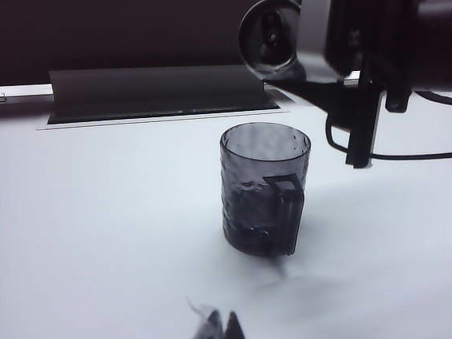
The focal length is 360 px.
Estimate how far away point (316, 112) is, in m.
0.636
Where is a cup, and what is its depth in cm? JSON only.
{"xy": [251, 227], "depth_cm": 30.6}
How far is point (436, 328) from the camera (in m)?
0.265
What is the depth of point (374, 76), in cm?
23.1
